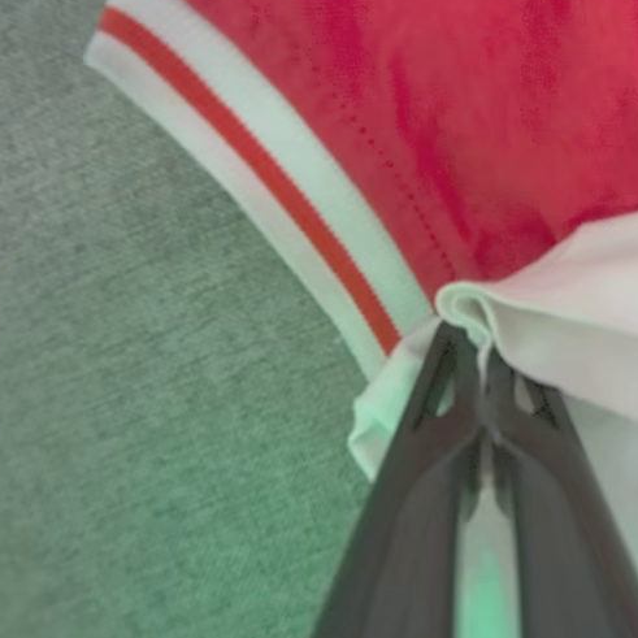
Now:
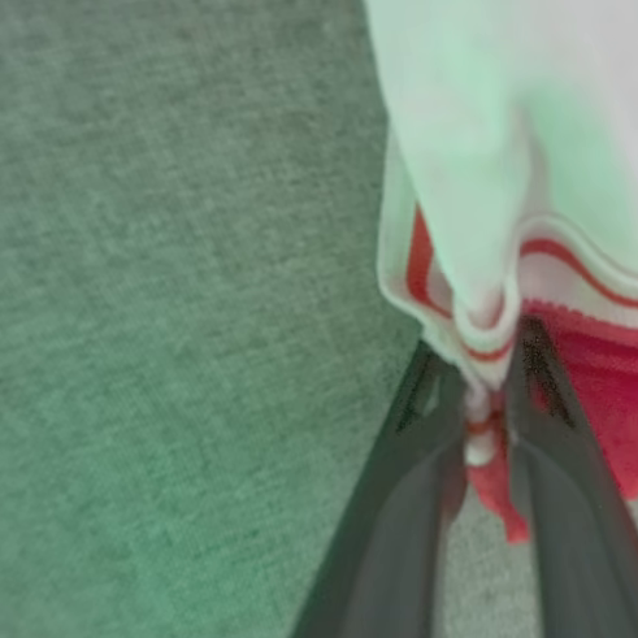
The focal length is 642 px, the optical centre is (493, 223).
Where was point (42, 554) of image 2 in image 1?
out of view
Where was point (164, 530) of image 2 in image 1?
out of view
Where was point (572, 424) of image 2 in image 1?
on the gripper
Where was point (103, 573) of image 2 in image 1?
out of view
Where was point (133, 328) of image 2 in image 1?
out of view
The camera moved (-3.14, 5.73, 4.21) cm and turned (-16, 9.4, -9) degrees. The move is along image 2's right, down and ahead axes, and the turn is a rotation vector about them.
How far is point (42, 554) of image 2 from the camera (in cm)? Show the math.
Same point in image 1: out of view, so can't triangulate
Depth by eye: about 8.5 cm
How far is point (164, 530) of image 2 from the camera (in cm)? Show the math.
Same point in image 1: out of view, so can't triangulate
Depth by eye: about 8.6 cm
